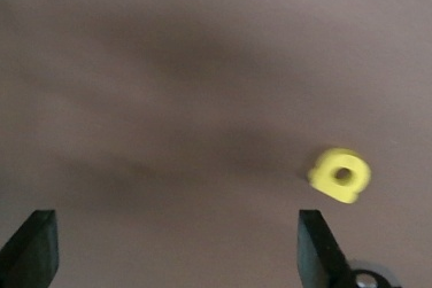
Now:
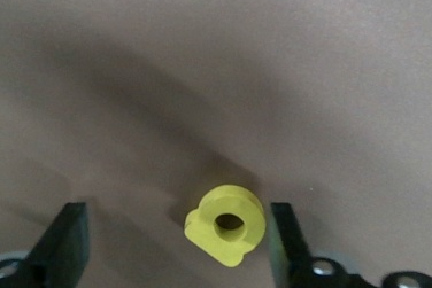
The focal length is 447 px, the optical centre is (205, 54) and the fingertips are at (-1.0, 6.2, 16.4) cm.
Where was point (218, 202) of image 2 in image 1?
[331, 159]
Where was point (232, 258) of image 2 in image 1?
[347, 196]
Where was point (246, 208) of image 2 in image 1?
[354, 162]
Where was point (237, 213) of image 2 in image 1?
[347, 167]
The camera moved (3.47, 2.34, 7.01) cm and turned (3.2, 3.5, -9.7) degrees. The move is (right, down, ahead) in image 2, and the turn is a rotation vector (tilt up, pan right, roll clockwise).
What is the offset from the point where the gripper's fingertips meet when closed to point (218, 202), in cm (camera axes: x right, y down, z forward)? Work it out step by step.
Match in image 1: (331, 159)
Lens distortion: small
Without the rotation = (331, 159) rotated by (-3.2, -3.5, 9.7) degrees = (282, 202)
Shift in x = 282 − 218 = 64 px
Pixels from centre = 282 − 205 = 77 px
Depth = (focal length × move right − pixels from centre × move ahead) / shift = (447 × 3.47 − 77 × 7.01) / 64 = (1551.09 − 539.77) / 64 = 1011.32 / 64 = 15.8 cm
Right of the camera = (x − centre x) × depth / focal length = (218 − 205) × 15.8 / 447 = 0.5 cm
Down from the camera = (y − centre y) × depth / focal length = (202 − 54) × 15.8 / 447 = 5.2 cm
From the fingertips = (right, down, depth) − fingertips = (0.5, 5.2, 15.8) − (-1.0, 6.2, 16.4) = (1.5, -1.0, -0.6) cm
Would the fingertips close on that exact spot? yes
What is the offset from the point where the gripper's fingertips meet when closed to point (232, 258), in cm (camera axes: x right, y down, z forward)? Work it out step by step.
Match in image 1: (347, 196)
Lens distortion: small
Without the rotation = (347, 196) rotated by (-3.2, -3.5, 9.7) degrees = (292, 241)
Shift in x = 292 − 232 = 60 px
Pixels from centre = 292 − 205 = 87 px
Depth = (focal length × move right − pixels from centre × move ahead) / shift = (447 × 3.47 − 87 × 7.01) / 60 = (1551.09 − 609.87) / 60 = 941.22 / 60 = 15.7 cm
Right of the camera = (x − centre x) × depth / focal length = (232 − 205) × 15.7 / 447 = 0.9 cm
Down from the camera = (y − centre y) × depth / focal length = (258 − 54) × 15.7 / 447 = 7.2 cm
From the fingertips = (right, down, depth) − fingertips = (0.9, 7.2, 15.7) − (-1.0, 6.2, 16.4) = (1.9, 1.0, -0.7) cm
Would the fingertips close on that exact spot? yes
